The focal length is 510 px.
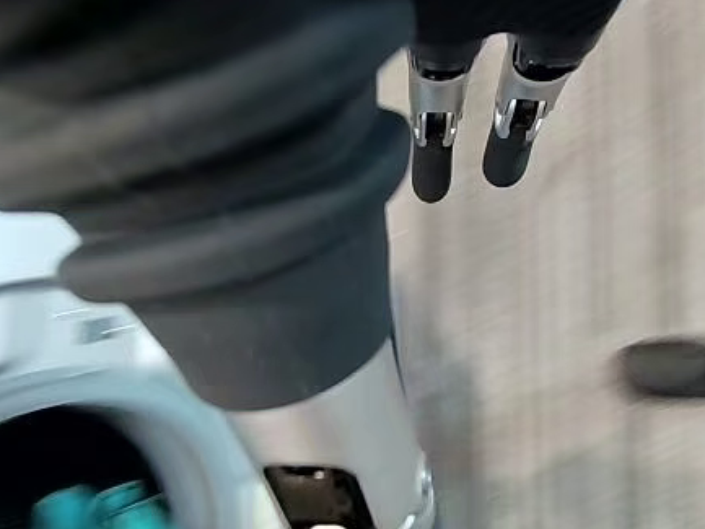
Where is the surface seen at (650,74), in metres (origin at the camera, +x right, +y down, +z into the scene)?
(0.340, -0.217, 0.589)

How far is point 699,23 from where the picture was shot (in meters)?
0.572

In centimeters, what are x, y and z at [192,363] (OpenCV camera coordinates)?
(-2.1, 1.3, 6.8)

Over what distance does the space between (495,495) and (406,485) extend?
0.606 m

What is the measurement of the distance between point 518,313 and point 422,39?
569 mm

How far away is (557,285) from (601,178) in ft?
0.442

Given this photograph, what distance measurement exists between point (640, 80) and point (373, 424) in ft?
2.155

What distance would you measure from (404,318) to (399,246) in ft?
0.330

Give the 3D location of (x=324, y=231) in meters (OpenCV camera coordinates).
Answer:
(-0.003, -0.004, 0.062)

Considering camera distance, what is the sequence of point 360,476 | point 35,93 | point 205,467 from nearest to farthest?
point 35,93 < point 360,476 < point 205,467

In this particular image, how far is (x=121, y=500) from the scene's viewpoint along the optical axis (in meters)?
0.461

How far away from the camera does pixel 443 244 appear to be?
68.4cm

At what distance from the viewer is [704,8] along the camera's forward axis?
572 millimetres

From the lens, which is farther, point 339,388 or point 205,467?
point 205,467

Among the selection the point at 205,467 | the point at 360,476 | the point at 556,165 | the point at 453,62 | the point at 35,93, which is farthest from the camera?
the point at 556,165

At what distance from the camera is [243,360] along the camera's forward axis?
6.6cm

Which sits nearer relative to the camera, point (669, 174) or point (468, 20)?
point (468, 20)

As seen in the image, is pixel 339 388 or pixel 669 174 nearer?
pixel 339 388

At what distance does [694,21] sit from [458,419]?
53.3cm

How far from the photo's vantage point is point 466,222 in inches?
26.51

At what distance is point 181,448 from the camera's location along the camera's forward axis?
45.5 centimetres

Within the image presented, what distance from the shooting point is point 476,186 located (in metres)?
0.673

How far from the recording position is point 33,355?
352 mm
